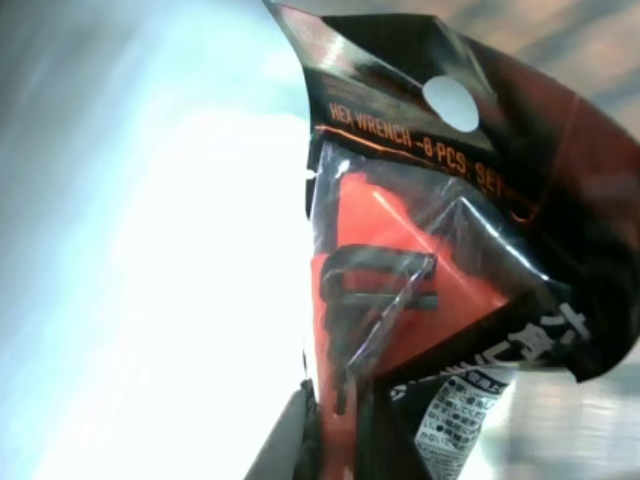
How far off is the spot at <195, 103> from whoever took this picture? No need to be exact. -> The spot at <195, 103> sits about 19 cm away.
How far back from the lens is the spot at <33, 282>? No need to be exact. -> It's roughly 18 cm from the lens.
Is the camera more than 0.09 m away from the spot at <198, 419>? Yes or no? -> yes
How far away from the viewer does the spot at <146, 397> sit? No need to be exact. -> It's about 18 cm away.
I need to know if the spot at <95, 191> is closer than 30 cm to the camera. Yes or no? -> yes
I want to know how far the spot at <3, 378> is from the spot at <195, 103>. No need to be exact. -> My estimate is 12 cm.
